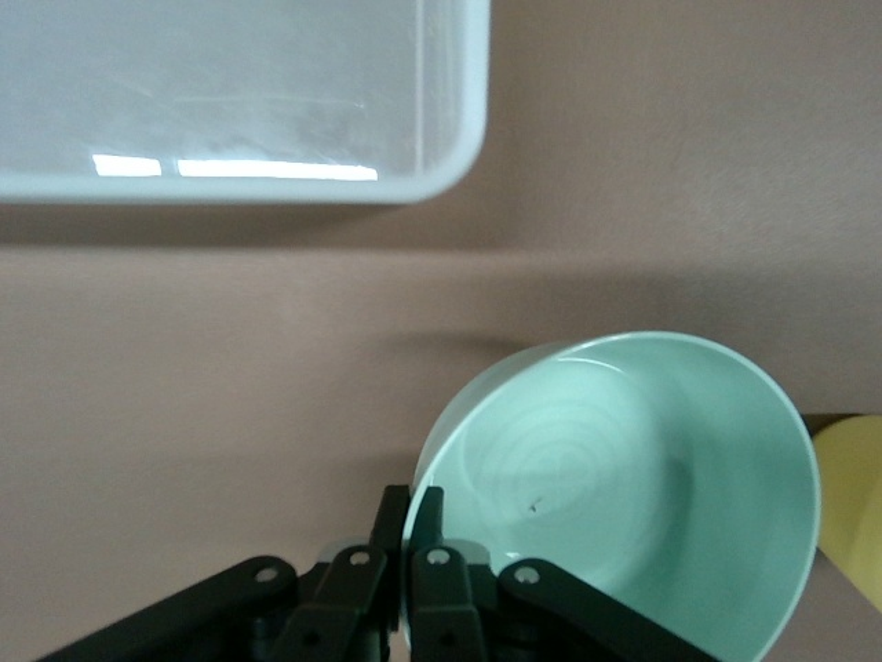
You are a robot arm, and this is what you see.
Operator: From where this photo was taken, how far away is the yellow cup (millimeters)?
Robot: 193 millimeters
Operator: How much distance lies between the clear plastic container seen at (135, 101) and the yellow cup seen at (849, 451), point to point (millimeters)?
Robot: 293 millimeters
